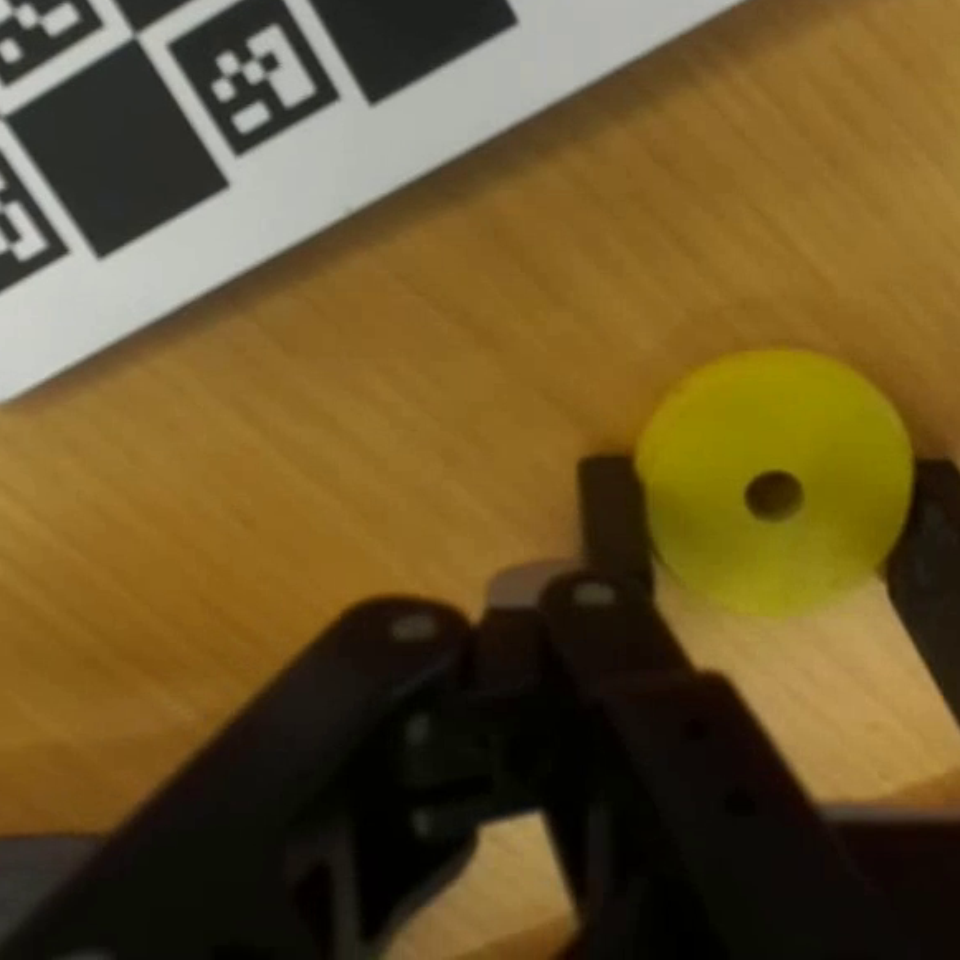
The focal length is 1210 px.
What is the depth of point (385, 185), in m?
0.15
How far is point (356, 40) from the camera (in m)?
0.14
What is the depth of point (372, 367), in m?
0.16
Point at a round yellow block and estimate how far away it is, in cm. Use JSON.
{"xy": [770, 450], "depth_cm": 15.8}
